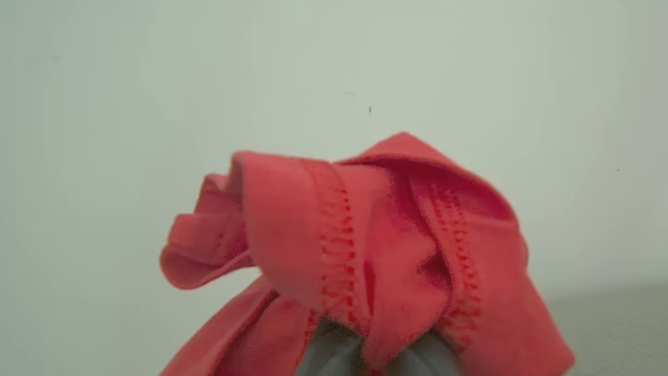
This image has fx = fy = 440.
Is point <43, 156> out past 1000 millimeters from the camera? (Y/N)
N
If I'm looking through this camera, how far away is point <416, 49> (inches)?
23.9
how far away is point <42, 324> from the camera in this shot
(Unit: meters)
0.532
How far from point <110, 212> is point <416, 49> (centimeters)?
44.0
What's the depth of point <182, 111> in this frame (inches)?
21.0
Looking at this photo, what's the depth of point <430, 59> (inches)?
24.3
